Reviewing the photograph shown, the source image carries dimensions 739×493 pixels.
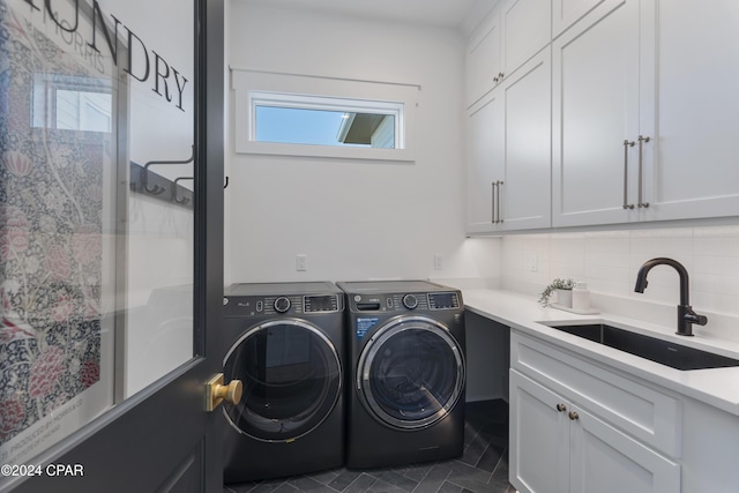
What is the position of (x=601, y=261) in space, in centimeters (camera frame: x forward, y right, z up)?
(187, 130, -8)

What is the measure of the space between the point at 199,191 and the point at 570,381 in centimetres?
143

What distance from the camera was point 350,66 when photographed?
2480 millimetres

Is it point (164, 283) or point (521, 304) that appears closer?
point (164, 283)

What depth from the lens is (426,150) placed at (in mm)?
2627

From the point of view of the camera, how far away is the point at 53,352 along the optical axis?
52 centimetres

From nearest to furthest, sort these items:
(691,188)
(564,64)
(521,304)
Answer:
(691,188) < (564,64) < (521,304)

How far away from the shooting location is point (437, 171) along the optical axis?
265cm

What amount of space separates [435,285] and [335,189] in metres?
1.01

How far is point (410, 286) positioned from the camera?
85.3 inches

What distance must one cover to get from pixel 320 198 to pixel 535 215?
1.43 metres

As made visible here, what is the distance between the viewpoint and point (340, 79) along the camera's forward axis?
246 centimetres

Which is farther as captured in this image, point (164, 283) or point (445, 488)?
point (445, 488)

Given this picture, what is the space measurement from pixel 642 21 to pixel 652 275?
1.09 metres

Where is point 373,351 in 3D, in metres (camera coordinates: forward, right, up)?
(1.82, 0.02, -0.57)

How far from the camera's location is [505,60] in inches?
82.7

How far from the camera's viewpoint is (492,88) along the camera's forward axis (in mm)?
2242

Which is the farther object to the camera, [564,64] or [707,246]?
[564,64]

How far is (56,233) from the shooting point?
0.51 m

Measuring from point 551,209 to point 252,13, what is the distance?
237cm

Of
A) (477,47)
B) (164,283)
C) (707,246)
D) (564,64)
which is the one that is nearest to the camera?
(164,283)

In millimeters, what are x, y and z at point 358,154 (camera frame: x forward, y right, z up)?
(2496, -82, 692)

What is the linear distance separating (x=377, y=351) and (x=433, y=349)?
0.34 m
